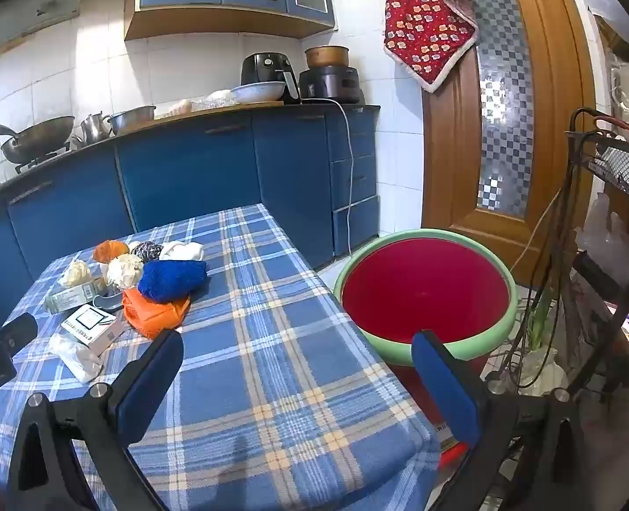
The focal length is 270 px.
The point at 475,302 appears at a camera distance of 38 centimetres.
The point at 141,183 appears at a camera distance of 65 centimetres.
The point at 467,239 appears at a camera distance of 37 centimetres.
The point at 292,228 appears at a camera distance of 114 centimetres.
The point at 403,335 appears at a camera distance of 50 centimetres.
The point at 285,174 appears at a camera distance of 102 centimetres.
